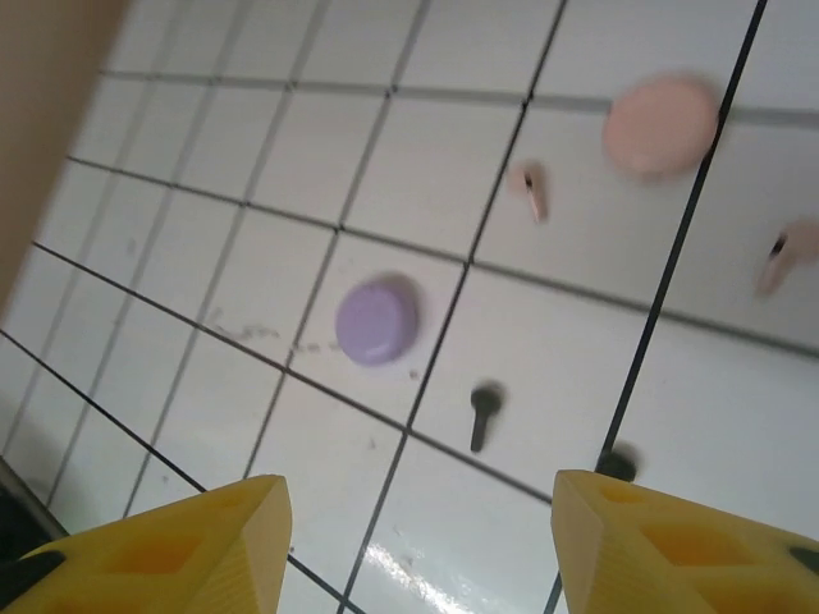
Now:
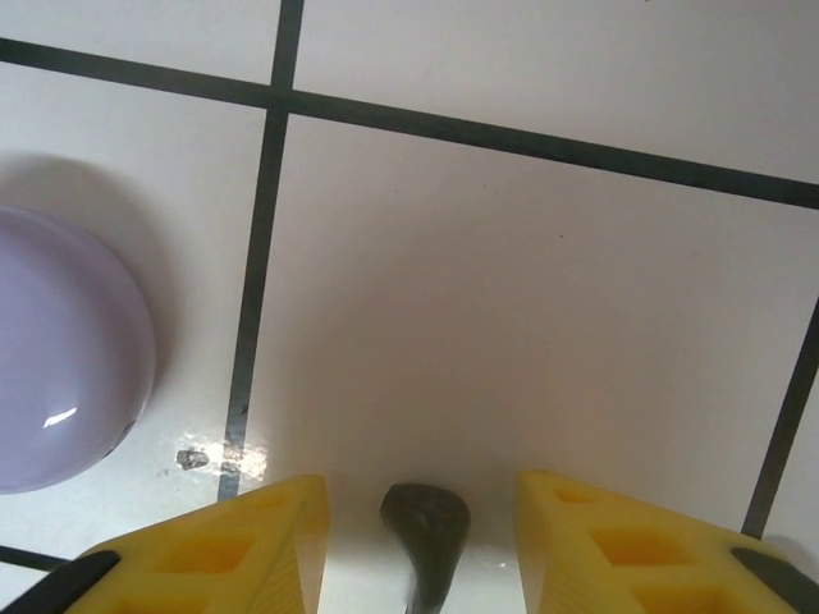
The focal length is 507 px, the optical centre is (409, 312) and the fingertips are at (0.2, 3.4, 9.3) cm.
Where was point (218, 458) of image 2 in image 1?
[422, 378]
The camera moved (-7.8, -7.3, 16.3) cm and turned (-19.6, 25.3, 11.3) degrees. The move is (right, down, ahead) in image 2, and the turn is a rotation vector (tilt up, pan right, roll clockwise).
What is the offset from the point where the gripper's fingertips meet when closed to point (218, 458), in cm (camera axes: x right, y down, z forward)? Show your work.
In image 1: (422, 378)
Lens distortion: small
With the camera's turn undone = (422, 378) rotated by (19.6, -25.3, -11.3) degrees = (179, 219)
Disparity in y = 219 - 458 = -239 px
Pixels from centre = 219 - 312 = -93 px
Depth = (focal length * move down - pixels from centre * move ahead) / disparity = (507 * (-7.3) - (-93) * 16.3) / (-239) = (-3701.1 - (-1515.9)) / (-239) = -2185.2 / (-239) = 9.1 cm
Right of the camera = (x - centre x) * depth / focal length = (218 - 409) * 9.1 / 507 = -3.4 cm
Down from the camera = (y - centre y) * depth / focal length = (458 - 312) * 9.1 / 507 = 2.6 cm
Offset = (right, down, depth) - fingertips = (-3.4, 2.6, 9.1) - (0.2, 3.4, 9.3) = (-3.6, -0.8, -0.2) cm
Between the fingers? maybe
